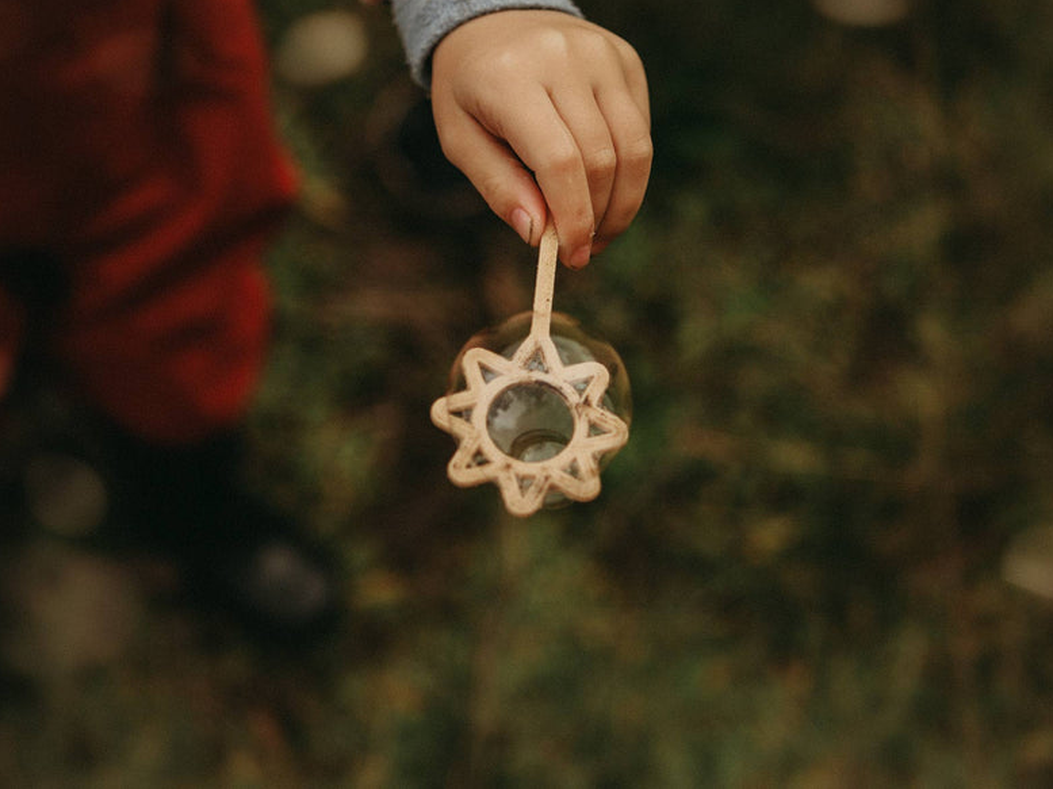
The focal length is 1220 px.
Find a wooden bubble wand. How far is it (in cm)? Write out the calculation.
Location: (527, 398)
Edges: (524, 514), (551, 223)
Apparent size = sqrt((551 - 524)**2 + (514 - 223)**2) = 292 px
True size ~ 6.0 cm
Depth = focal length * true size / apparent size = 1220 * 6.0 / 292 = 25.1 cm
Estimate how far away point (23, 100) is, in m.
0.302
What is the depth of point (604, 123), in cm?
25.7
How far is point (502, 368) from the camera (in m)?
0.252
